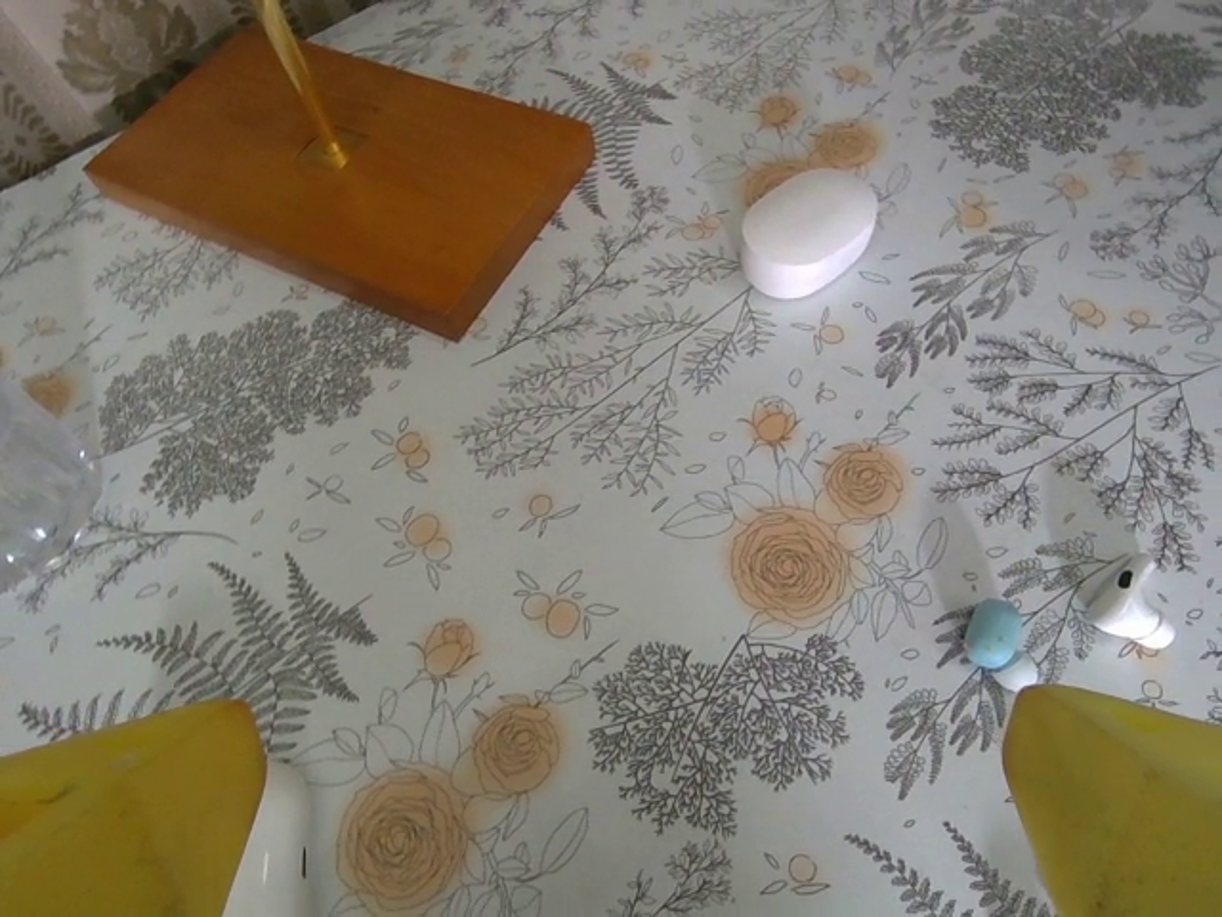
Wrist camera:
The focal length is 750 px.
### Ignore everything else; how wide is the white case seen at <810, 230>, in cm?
6.0

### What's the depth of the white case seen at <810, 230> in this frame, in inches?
11.3

